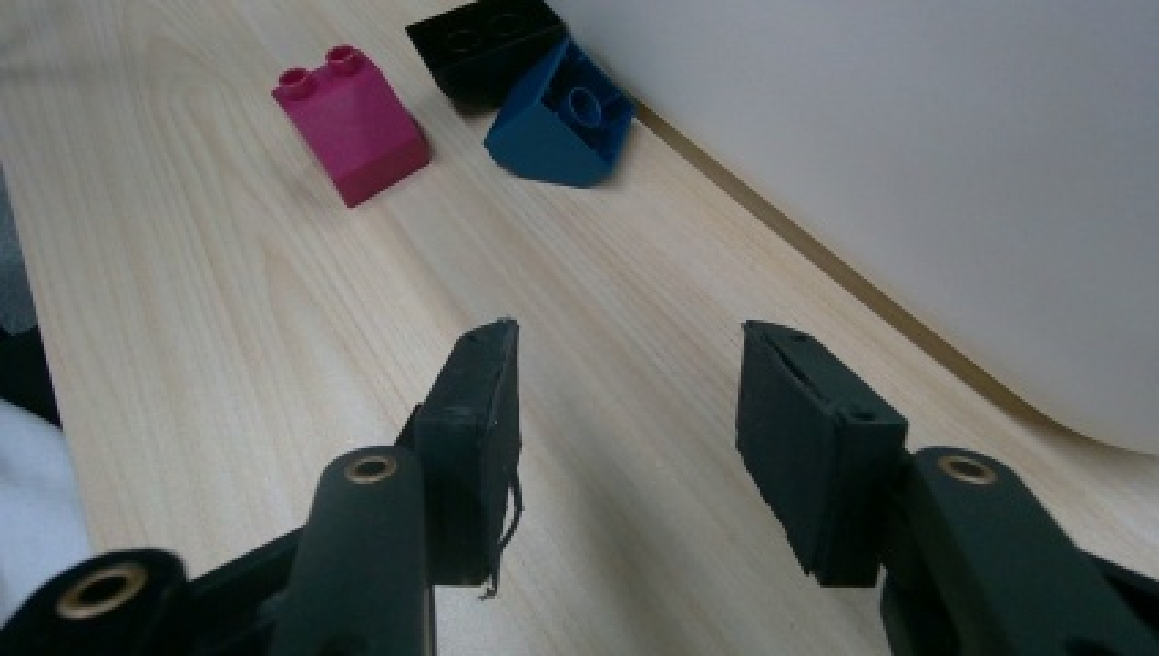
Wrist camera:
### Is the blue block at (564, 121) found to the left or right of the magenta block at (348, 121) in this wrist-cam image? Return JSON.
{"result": "right"}

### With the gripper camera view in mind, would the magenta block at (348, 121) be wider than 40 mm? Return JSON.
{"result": false}

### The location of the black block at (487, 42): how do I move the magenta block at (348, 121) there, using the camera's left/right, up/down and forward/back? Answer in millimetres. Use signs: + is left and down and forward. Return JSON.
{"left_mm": -41, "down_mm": -33, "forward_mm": 18}

